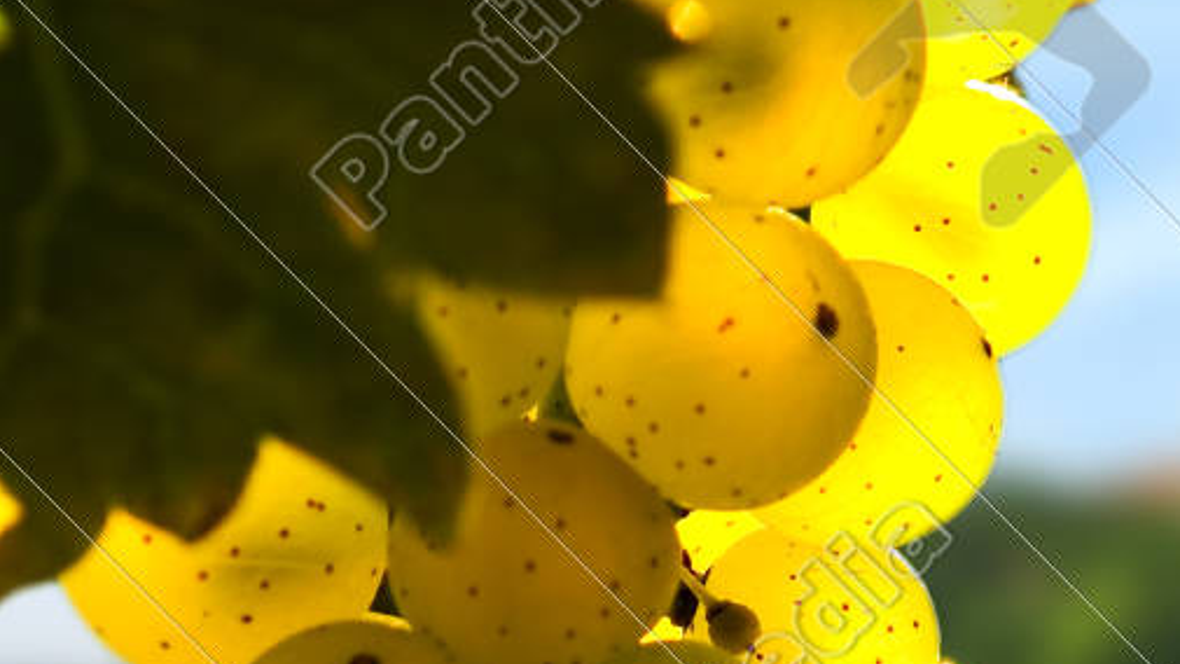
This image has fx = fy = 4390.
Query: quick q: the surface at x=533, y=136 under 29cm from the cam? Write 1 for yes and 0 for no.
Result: 1
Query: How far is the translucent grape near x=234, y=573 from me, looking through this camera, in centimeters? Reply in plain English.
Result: The translucent grape near x=234, y=573 lies at roughly 21.8cm from the camera.
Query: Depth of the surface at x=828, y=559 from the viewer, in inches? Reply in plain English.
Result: The camera sees the surface at x=828, y=559 at a depth of 9.2in.
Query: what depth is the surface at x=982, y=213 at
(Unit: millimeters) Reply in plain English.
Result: From where the picture was taken, the surface at x=982, y=213 is about 240mm away.
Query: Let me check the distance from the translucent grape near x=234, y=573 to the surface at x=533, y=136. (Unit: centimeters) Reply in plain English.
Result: In the real scene, the translucent grape near x=234, y=573 and the surface at x=533, y=136 are separated by 3.3cm, point to point.
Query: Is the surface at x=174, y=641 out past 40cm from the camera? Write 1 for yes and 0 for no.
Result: 0
